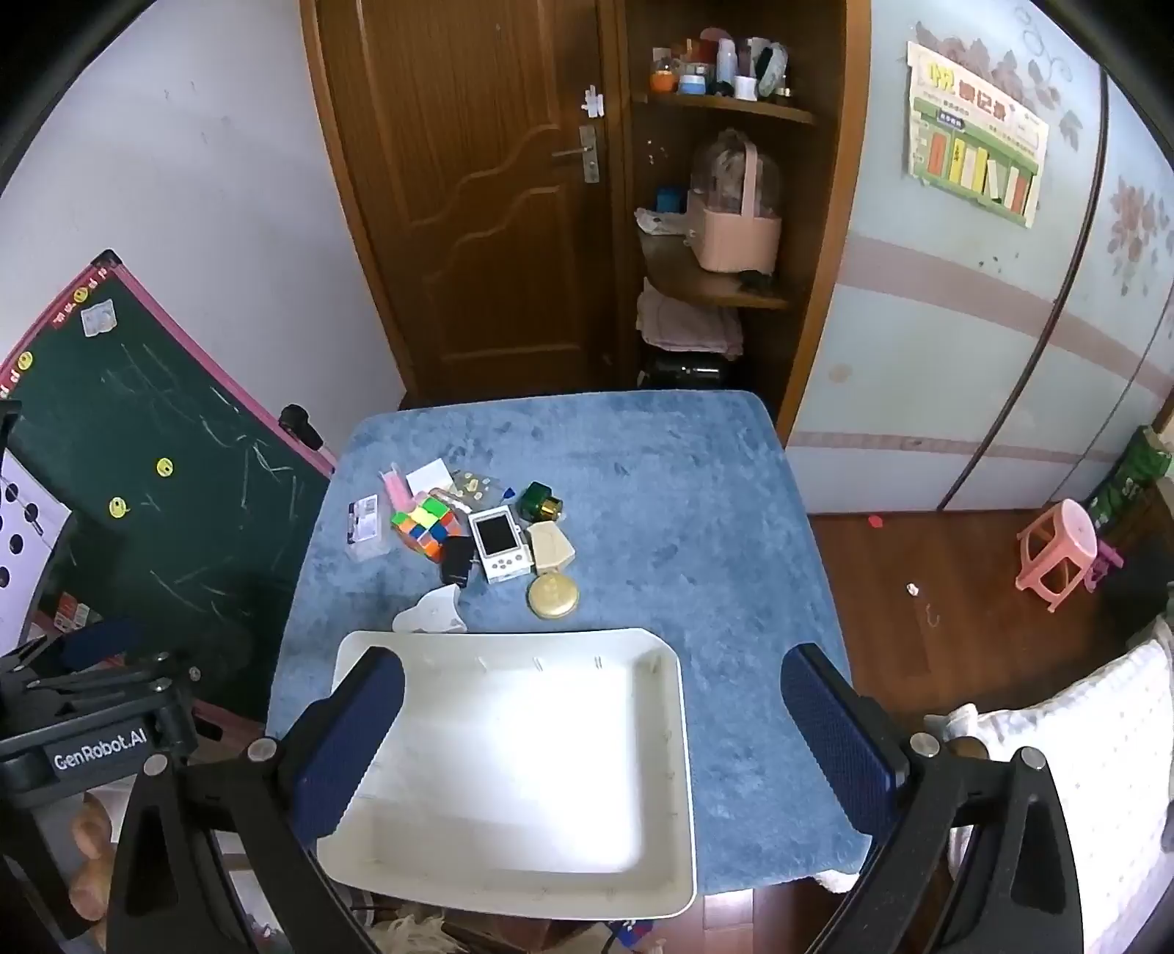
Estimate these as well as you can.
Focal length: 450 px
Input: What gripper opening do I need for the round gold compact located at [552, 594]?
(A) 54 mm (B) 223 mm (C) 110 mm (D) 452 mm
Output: A
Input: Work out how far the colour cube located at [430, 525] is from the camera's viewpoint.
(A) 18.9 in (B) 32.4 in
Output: A
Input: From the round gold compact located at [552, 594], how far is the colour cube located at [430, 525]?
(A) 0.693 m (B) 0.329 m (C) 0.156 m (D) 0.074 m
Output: C
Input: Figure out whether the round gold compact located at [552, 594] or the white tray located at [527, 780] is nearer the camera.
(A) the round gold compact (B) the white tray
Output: B
